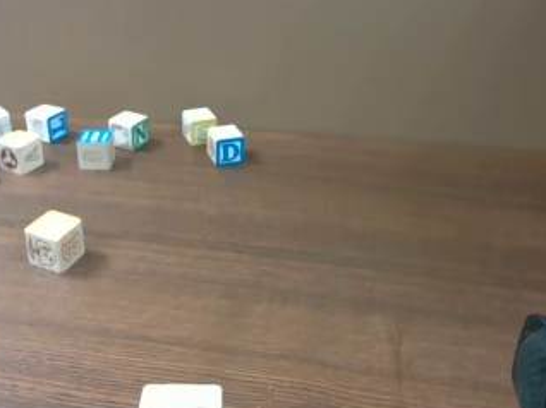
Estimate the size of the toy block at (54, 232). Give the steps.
Real size ≈ 4.3 cm
Endpoints: (54, 211), (54, 271)
Size in pixels = 271 − 211 = 60 px
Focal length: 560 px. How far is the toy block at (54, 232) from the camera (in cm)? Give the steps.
Depth = focal length × real size / size in pixels = 560 × 4.3 / 60 = 40.1 cm
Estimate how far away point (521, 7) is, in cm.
55.6
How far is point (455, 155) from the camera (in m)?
0.598
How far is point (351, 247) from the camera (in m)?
0.439
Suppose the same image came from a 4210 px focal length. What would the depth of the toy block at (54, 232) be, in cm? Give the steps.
Depth = focal length × real size / size in pixels = 4210 × 4.3 / 60 = 301.7 cm
